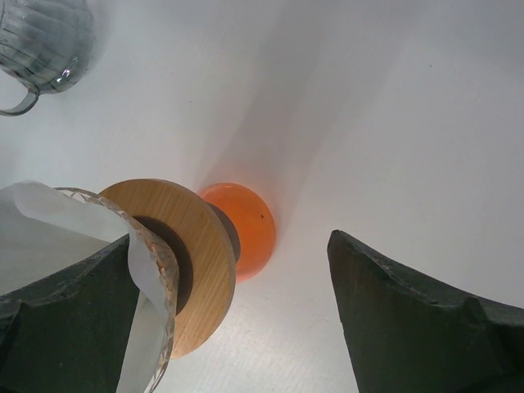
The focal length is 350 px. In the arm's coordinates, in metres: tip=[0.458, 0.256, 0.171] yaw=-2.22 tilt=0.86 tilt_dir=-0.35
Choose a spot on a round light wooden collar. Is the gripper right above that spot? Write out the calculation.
Round light wooden collar: pixel (169, 209)
Going straight down, the gripper lands at: (299, 202)
Error right in the picture: about -0.044 m
Error up in the picture: about 0.008 m
Picture right, in the arm's axes = (cos(yaw), sin(yaw)) = (cos(-2.22), sin(-2.22)) = (-0.605, -0.797)
Picture up, in the arm's axes = (-sin(yaw), cos(yaw)) = (0.797, -0.605)
Move = error right * picture right + error up * picture up = -0.044 * (-0.605, -0.797) + 0.008 * (0.797, -0.605) = (0.033, 0.030) m
New position = tip + move = (0.458, 0.256) + (0.033, 0.030) = (0.491, 0.286) m
Distance to move = sqrt(0.033^2 + 0.030^2) = 0.045 m
Lined up (within 0.02 m)? 0.045 >= 0.02, so no
